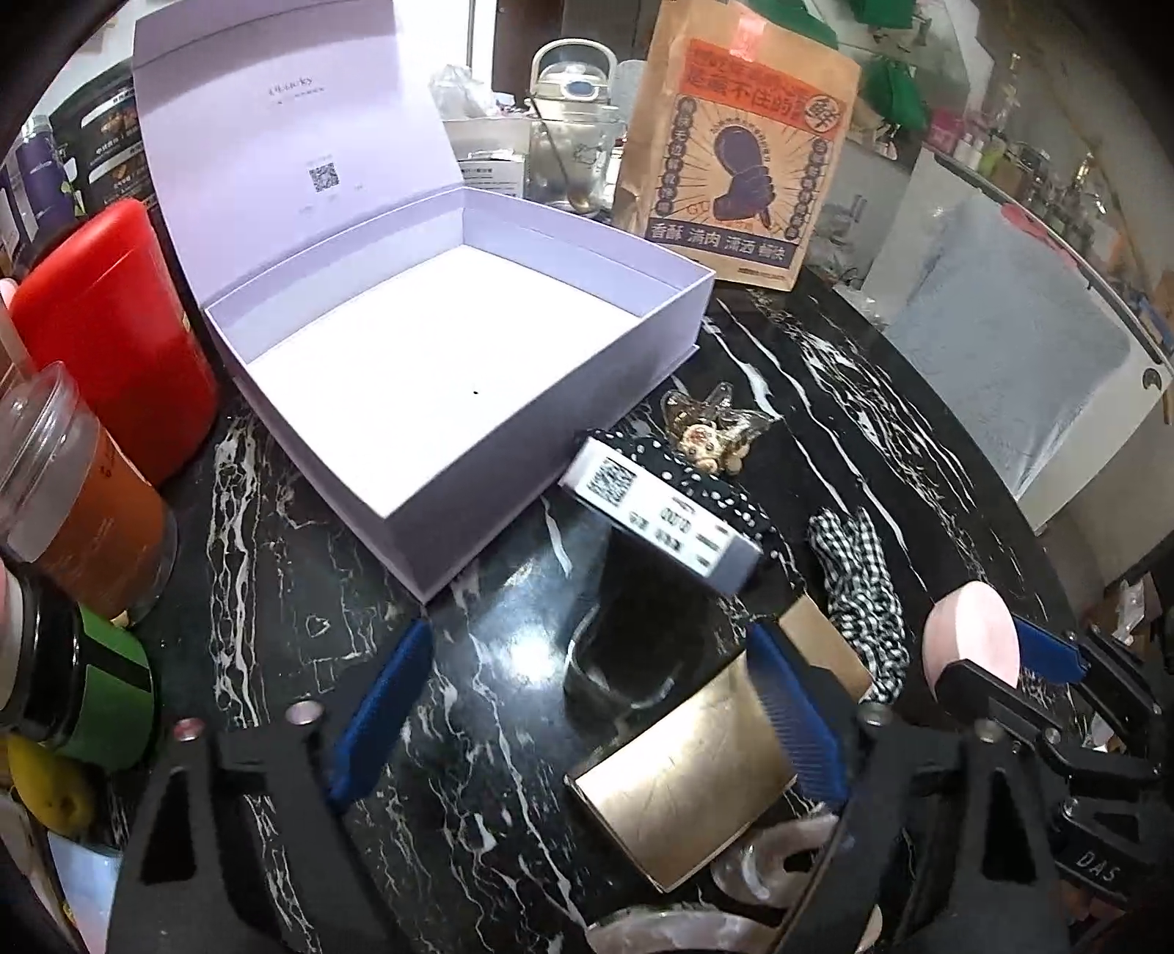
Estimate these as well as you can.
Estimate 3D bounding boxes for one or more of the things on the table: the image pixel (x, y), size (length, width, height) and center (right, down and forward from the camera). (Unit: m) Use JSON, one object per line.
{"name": "small plastic wrapped trinket", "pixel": [716, 437], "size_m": [0.046, 0.045, 0.033], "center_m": [0.053, -0.018, 0.209]}

